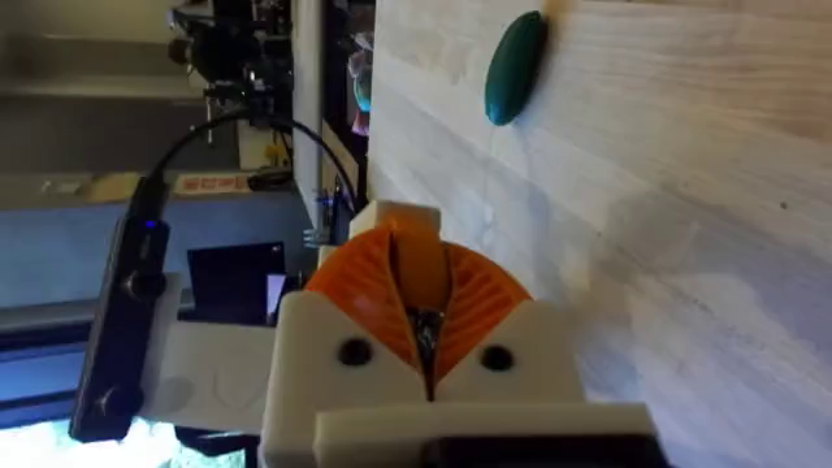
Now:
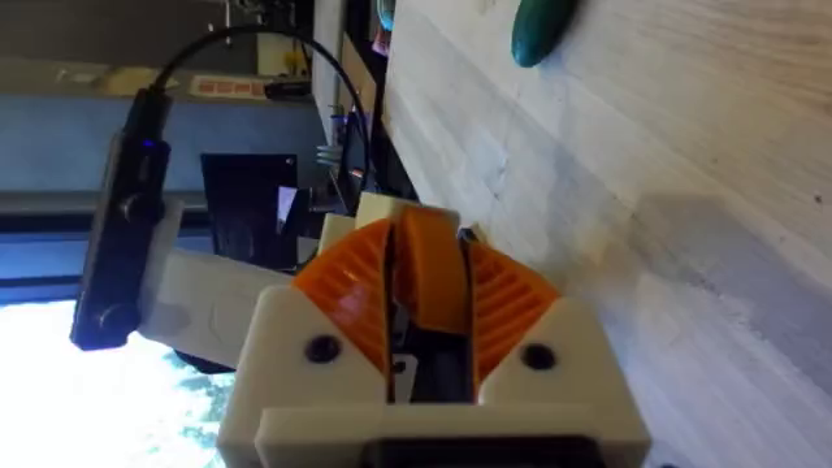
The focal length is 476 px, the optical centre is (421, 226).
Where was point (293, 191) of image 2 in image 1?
[281, 278]
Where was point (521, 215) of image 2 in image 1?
[512, 265]
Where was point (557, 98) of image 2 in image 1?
[531, 150]
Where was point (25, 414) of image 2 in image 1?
out of view
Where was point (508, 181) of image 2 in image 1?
[495, 234]
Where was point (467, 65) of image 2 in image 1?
[444, 133]
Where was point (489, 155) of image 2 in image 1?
[474, 212]
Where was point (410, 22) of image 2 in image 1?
[387, 101]
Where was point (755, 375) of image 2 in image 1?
[763, 386]
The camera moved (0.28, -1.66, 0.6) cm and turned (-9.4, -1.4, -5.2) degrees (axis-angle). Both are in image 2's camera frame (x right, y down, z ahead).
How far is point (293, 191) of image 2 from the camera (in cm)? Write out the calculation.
Match in image 1: (281, 278)
Lens distortion: small
With the camera's turn undone = (281, 278) rotated by (9.4, 1.4, 5.2) degrees = (293, 187)
Parallax in y = 187 - 191 = -4 px, too small to triangulate
Depth ≈ 200.7 cm
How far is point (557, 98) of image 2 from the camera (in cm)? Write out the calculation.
Match in image 1: (531, 150)
Lens distortion: small
With the camera's turn undone = (531, 150) rotated by (9.4, 1.4, 5.2) degrees = (558, 78)
Parallax in y = 78 - 98 = -20 px
Pixels from centre = 78 - 226 = -148 px
Depth = (focal length × move down - pixels from centre × move ahead) / parallax = (476 × (-1.66) - (-148) × 0.6) / (-20) = (-790.16 - (-88.8)) / (-20) = -701.36 / (-20) = 35.1 cm
